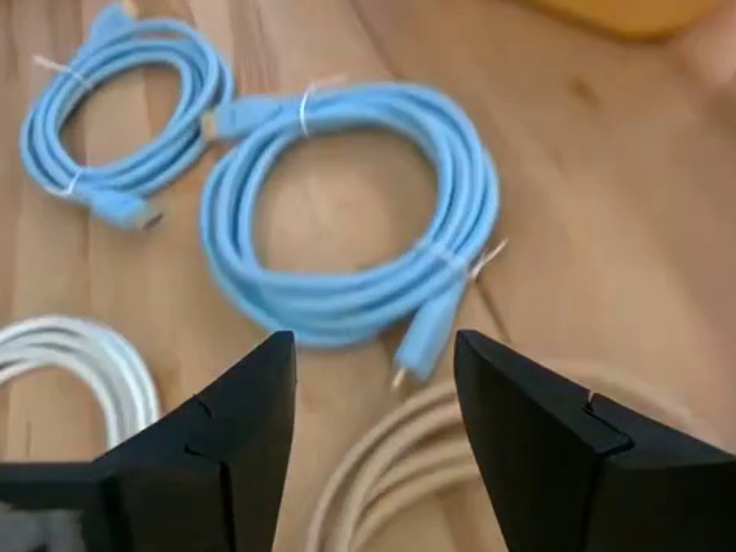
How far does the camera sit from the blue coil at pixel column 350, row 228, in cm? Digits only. 23.0
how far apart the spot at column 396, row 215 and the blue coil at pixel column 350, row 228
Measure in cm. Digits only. 2.2
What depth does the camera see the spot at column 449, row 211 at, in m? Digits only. 0.202
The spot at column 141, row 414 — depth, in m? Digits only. 0.199
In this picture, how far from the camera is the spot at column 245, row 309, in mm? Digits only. 211
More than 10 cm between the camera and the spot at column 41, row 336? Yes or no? yes
